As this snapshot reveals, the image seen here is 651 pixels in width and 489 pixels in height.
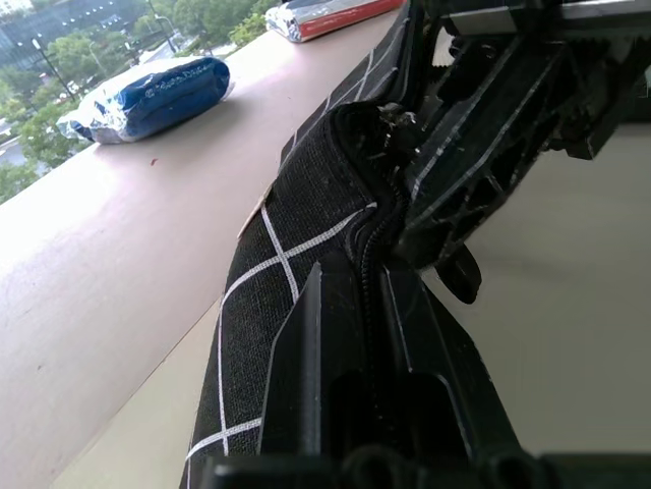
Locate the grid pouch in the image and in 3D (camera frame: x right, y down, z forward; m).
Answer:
[295, 223], at (-0.009, -0.006, 0.119)

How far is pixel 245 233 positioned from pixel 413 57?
0.077 meters

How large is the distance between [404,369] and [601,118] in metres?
0.100

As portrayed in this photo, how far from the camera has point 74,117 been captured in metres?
0.436

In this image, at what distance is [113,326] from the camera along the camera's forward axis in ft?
0.729

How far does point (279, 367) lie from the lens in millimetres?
66

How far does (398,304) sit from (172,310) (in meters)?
0.177

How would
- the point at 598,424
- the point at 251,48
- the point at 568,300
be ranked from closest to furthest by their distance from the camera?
1. the point at 598,424
2. the point at 568,300
3. the point at 251,48

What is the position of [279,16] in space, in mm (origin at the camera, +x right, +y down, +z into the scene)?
(-70, -342, 594)

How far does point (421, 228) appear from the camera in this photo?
10.5cm

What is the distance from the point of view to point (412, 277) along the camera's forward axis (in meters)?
0.083

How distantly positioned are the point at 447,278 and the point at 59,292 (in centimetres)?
24.9

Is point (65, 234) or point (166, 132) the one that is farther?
point (166, 132)

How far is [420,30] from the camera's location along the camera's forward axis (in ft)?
0.392

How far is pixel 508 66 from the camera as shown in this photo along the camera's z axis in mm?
102

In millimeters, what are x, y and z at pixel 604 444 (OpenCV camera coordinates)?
(85, 61, 121)

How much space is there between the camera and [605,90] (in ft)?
0.359

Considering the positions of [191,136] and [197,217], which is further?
[191,136]
